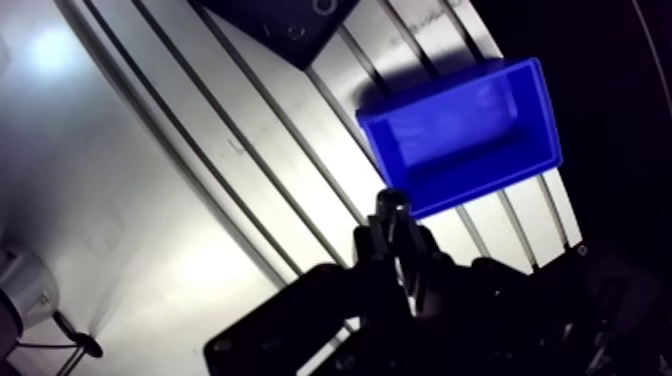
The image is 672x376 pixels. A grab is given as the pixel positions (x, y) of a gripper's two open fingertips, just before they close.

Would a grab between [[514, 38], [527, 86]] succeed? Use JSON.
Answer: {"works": false, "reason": "finger_hits_object"}

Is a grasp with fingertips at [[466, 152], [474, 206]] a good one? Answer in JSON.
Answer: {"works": true}

